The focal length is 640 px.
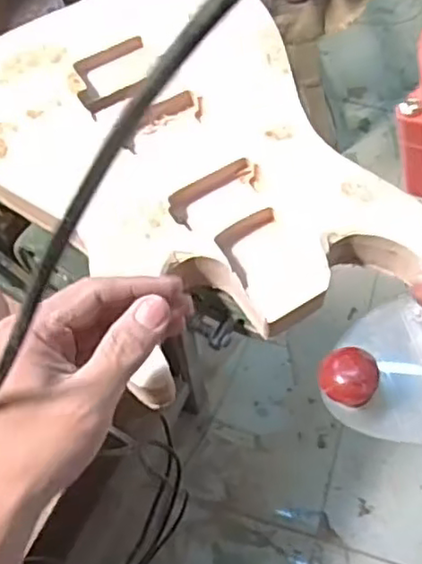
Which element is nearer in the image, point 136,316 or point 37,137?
point 136,316

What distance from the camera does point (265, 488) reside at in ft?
4.490

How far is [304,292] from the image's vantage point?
1.560 ft

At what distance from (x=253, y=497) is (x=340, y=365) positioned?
1085 millimetres

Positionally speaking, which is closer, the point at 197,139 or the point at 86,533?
the point at 197,139

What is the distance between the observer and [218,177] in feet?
1.700

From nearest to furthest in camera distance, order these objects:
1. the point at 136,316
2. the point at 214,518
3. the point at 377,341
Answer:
the point at 136,316, the point at 377,341, the point at 214,518

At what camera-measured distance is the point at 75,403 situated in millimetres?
304

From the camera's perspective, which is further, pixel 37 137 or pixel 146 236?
pixel 37 137

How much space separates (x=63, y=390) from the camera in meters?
0.305

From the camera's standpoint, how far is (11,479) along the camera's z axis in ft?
0.991

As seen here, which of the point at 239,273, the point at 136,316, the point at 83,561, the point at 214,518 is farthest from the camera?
the point at 214,518

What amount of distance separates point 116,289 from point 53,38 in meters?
0.350

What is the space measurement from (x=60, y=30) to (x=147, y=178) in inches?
7.28

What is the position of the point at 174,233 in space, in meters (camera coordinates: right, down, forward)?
(-0.027, -0.036, 0.489)

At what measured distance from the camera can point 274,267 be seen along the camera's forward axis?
488 mm

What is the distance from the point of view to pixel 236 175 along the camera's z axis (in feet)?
1.712

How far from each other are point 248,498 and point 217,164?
3.334 feet

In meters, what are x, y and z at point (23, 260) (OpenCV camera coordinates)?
(-0.196, -0.022, 0.688)

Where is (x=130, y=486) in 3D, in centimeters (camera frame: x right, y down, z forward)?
(-14.6, 37.1, 117.0)

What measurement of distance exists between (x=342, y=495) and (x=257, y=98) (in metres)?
1.024

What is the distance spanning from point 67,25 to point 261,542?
1.089 metres

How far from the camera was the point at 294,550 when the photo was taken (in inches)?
51.62
